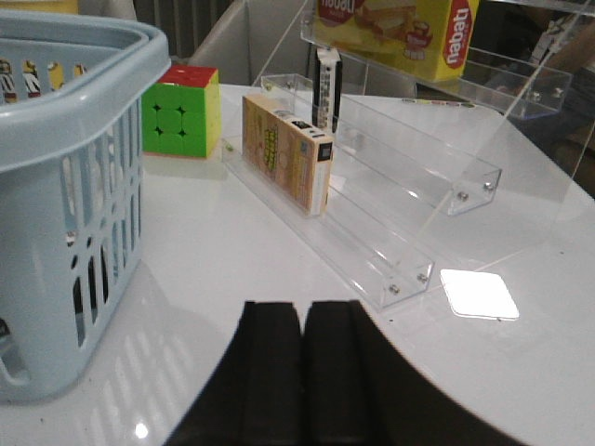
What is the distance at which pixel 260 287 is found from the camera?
1.249 ft

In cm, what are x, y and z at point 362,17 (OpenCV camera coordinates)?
(6.9, -19.8, 46.8)

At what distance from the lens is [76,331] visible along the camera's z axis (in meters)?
0.268

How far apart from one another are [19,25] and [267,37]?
2.522ft

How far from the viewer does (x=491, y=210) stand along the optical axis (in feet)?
1.722

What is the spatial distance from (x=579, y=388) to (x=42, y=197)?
0.348 m

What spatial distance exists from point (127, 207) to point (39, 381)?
12.2cm

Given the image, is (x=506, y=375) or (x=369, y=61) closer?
(x=506, y=375)

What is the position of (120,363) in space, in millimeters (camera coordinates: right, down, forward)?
(-116, 101, 307)

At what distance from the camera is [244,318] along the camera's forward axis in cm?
10.3

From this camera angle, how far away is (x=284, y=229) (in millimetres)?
459

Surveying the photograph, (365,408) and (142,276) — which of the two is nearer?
(365,408)

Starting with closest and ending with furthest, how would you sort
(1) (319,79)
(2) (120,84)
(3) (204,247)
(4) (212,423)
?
(4) (212,423) < (2) (120,84) < (3) (204,247) < (1) (319,79)

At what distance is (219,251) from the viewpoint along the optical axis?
1.382 ft

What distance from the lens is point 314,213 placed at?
0.477 metres

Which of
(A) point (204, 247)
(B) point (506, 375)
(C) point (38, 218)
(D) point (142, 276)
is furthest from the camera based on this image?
(A) point (204, 247)

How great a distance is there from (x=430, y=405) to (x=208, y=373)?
256mm

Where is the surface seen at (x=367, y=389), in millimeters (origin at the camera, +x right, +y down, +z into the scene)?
(13, 31, 80)

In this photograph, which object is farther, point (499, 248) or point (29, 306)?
point (499, 248)

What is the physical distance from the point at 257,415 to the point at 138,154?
298mm

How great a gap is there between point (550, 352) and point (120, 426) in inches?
11.81

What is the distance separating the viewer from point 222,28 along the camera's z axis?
0.986 meters

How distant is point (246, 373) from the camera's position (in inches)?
3.29
